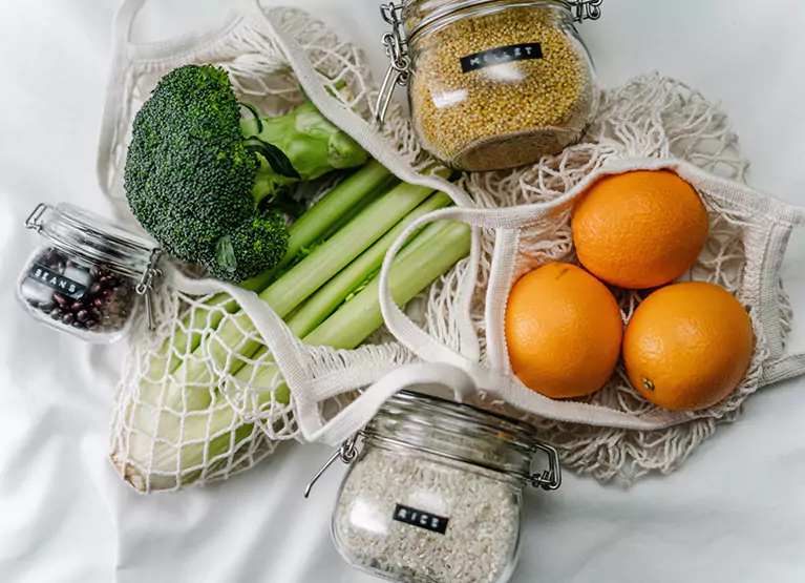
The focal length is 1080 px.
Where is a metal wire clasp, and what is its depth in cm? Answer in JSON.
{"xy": [149, 287], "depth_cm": 66.6}
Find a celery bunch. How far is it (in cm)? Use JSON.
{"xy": [308, 310], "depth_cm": 66.9}
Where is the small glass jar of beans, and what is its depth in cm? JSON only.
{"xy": [86, 273], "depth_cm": 65.1}
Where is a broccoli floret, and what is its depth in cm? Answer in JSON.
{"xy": [223, 170], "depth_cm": 62.0}
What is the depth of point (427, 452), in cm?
61.0
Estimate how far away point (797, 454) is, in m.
0.64
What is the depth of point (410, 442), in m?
0.61
